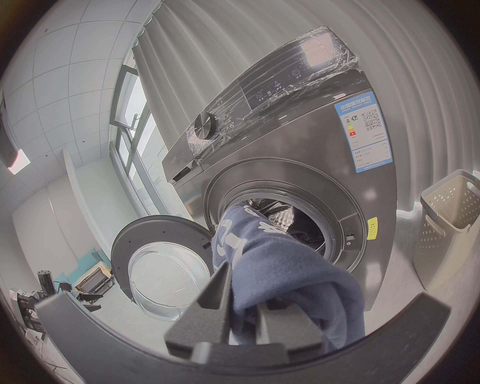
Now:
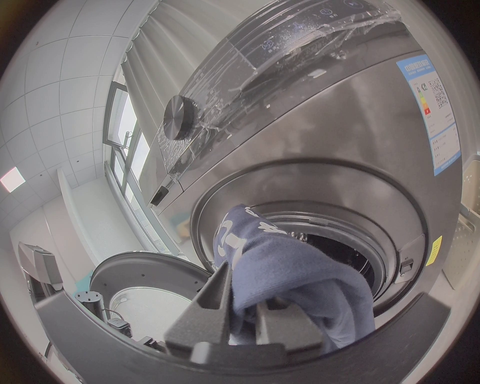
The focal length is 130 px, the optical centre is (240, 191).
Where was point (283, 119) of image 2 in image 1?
[263, 137]
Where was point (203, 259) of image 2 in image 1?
[209, 223]
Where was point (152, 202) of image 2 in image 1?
[174, 178]
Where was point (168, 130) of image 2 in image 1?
[198, 133]
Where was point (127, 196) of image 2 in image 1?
[131, 176]
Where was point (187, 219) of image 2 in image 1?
[202, 190]
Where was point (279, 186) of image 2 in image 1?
[261, 171]
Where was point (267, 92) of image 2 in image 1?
[257, 122]
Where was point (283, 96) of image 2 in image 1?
[264, 126]
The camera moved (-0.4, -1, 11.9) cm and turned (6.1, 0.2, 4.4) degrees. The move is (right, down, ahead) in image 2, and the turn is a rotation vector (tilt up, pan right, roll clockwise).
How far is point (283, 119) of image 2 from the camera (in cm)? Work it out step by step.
Match in image 1: (263, 137)
Lens distortion: too large to triangulate
Estimated depth ≈ 10.0 cm
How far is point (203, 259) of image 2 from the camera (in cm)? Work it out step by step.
Match in image 1: (209, 223)
Lens distortion: too large to triangulate
Estimated depth ≈ 30.5 cm
